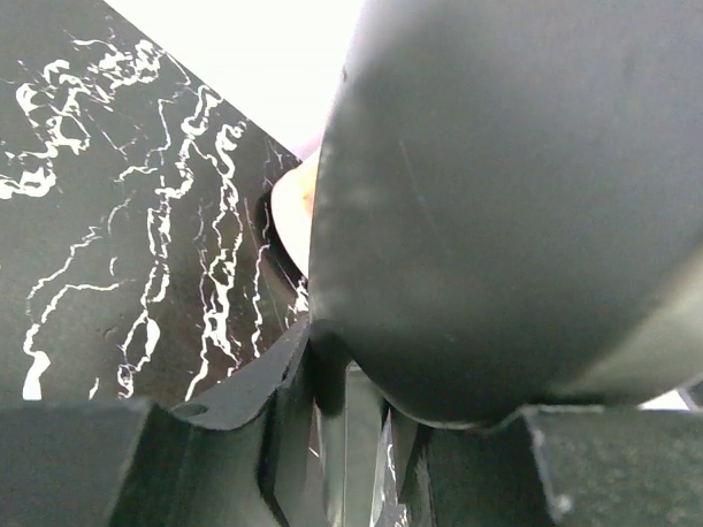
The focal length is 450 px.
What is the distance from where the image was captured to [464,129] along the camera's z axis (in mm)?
60

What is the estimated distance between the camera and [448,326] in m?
0.064

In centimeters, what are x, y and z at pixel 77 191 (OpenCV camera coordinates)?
(-19.4, -5.1, 31.8)

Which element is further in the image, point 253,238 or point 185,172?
point 253,238

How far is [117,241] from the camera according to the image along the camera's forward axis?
323 millimetres

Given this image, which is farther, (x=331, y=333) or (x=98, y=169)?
(x=98, y=169)

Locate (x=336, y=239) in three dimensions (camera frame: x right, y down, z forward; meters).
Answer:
(-0.003, -0.004, 0.085)

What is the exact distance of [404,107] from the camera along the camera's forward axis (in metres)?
0.068

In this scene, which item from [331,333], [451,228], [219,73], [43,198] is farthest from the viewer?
[219,73]

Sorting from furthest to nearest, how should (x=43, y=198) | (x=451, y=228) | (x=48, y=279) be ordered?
(x=43, y=198)
(x=48, y=279)
(x=451, y=228)

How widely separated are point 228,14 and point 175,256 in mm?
279

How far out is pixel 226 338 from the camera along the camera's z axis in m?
0.355

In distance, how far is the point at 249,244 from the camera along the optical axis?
1.429 ft

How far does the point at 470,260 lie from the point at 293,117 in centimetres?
54.5

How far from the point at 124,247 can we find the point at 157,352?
8.2cm

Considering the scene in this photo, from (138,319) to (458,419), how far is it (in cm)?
28.8

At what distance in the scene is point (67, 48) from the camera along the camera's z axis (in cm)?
38.0

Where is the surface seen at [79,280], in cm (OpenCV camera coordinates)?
(-17.4, 1.1, 28.6)

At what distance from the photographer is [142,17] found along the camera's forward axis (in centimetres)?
46.9

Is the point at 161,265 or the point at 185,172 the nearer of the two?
the point at 161,265

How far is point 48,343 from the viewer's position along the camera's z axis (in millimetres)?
253

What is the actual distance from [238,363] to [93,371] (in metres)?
0.109

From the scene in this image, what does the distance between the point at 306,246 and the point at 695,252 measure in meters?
0.426
